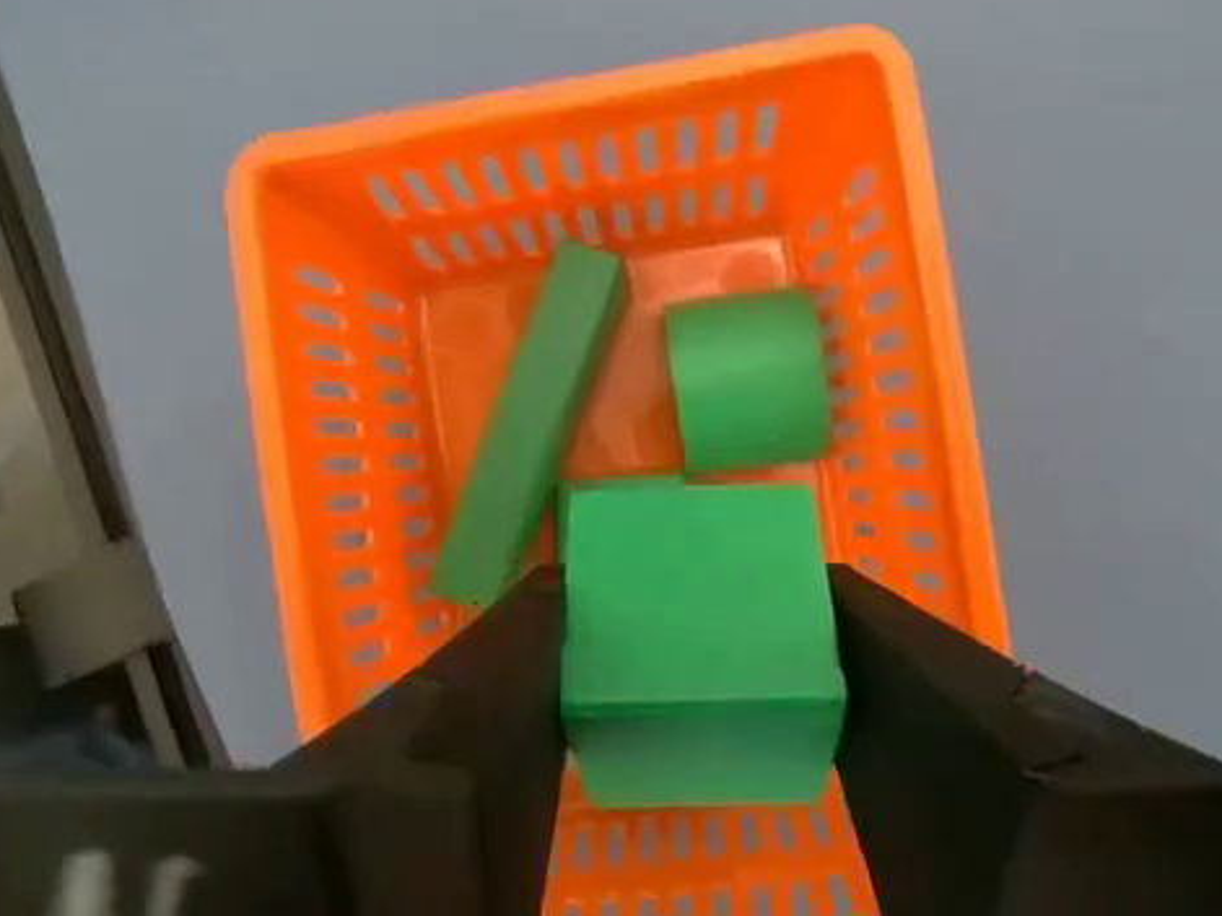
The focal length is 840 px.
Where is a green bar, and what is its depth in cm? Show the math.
Position in the image: (525, 426)
Endpoints: (467, 602), (595, 248)
Size in pixels = √((595 − 467)² + (602 − 248)²) = 376 px
Real size ≈ 7.6 cm
Depth = focal length × real size / size in pixels = 840 × 7.6 / 376 = 17.0 cm
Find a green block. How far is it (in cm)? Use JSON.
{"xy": [699, 629], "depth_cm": 8.8}
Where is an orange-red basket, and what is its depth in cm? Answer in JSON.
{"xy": [315, 216], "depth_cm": 15.2}
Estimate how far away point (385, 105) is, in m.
0.20
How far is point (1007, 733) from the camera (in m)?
0.06
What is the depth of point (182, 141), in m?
0.20
